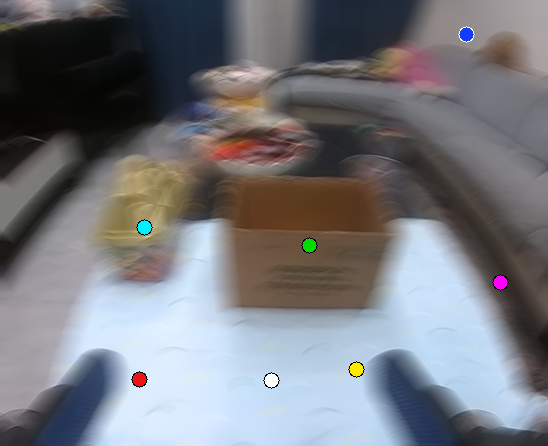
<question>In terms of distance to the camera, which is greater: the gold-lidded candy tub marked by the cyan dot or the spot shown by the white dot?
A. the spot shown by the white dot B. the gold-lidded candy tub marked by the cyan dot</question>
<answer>B</answer>
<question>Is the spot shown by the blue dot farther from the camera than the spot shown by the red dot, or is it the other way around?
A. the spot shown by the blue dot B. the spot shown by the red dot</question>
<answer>A</answer>
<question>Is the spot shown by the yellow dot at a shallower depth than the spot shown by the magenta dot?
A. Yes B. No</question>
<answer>A</answer>
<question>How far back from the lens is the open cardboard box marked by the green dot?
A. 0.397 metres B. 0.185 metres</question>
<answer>A</answer>
